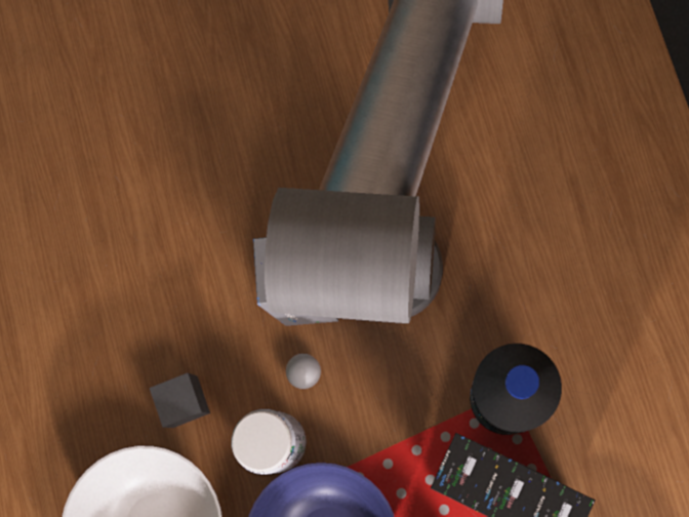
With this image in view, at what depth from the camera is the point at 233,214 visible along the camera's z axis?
1355mm

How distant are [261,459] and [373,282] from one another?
1.625 ft

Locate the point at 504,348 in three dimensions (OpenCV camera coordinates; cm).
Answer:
(16.1, 9.0, 105.1)

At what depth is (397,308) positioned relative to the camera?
75.7cm

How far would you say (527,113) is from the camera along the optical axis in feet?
4.397

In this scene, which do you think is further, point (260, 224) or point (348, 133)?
point (260, 224)

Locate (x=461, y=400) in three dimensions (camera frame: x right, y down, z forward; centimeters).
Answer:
(14.3, 17.4, 128.3)

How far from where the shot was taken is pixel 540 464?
1.260 meters

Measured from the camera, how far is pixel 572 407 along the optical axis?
1.269 meters

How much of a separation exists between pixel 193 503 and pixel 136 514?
73 mm

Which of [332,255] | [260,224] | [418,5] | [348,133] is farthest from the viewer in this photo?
[260,224]

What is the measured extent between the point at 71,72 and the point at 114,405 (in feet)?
1.476

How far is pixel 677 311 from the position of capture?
1.277 meters

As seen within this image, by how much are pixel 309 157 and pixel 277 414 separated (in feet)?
1.138

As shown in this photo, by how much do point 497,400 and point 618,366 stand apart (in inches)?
12.38

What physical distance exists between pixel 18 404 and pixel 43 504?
0.423ft

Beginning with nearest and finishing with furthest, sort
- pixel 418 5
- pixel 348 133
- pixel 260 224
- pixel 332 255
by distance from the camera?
pixel 332 255 < pixel 348 133 < pixel 418 5 < pixel 260 224

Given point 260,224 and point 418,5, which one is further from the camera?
point 260,224

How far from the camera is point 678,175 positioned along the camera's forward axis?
1306 millimetres

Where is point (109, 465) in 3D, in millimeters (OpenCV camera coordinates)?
(-281, 247, 1261)

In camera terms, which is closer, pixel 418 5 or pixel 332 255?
pixel 332 255

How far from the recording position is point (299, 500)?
126.9cm

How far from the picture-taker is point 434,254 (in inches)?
50.55
